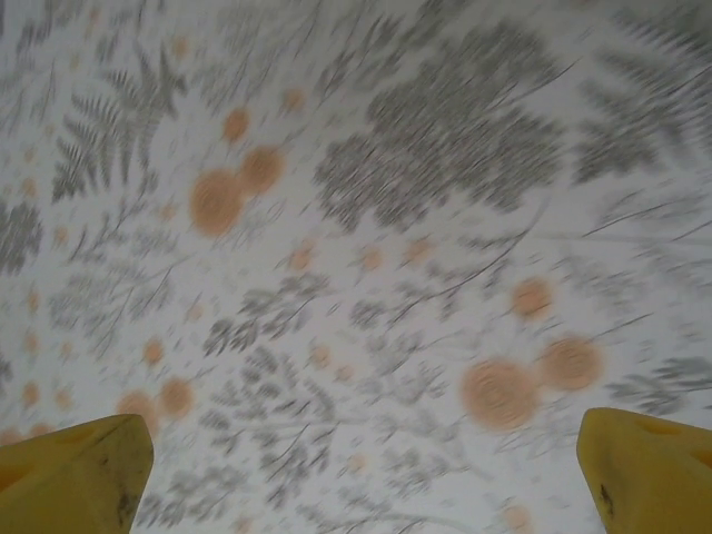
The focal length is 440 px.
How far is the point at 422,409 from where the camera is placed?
9.83 inches

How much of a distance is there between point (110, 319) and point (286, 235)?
0.164m

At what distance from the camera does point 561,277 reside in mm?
227

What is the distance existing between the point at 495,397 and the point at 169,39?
333 mm

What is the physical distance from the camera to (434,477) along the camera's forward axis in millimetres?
246

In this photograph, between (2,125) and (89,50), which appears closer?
(89,50)

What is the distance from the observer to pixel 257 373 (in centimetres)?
28.7

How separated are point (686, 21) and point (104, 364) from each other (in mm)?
426

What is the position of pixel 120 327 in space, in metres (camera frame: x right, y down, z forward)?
(-0.182, 0.046, 0.328)

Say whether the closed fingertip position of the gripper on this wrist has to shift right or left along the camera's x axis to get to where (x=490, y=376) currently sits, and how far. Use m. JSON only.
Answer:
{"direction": "right", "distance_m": 0.070}

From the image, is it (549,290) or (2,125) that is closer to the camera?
(549,290)

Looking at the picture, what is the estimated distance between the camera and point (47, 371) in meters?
0.354

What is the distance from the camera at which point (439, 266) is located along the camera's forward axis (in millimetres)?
248

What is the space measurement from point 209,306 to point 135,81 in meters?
0.185

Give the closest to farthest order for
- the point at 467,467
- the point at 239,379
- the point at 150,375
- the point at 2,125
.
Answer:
the point at 467,467
the point at 239,379
the point at 150,375
the point at 2,125

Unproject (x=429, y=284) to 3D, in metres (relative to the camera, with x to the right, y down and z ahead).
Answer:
(0.041, 0.010, 0.250)

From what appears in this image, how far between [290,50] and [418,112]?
100 millimetres

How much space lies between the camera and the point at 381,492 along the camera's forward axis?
25.7 cm

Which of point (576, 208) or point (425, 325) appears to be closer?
point (576, 208)

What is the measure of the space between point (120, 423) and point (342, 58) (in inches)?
9.85

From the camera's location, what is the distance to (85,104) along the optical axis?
13.66 inches

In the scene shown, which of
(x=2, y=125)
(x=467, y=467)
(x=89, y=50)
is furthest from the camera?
(x=2, y=125)

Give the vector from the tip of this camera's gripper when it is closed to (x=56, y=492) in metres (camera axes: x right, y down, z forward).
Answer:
(-0.048, -0.001, -0.027)

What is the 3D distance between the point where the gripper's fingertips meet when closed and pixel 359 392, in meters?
0.174

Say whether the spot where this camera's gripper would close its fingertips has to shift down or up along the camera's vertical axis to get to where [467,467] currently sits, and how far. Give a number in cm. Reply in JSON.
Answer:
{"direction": "down", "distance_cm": 7.6}

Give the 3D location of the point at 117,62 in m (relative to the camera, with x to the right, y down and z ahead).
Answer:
(-0.189, -0.160, 0.336)

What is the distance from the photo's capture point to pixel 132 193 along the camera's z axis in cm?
32.7
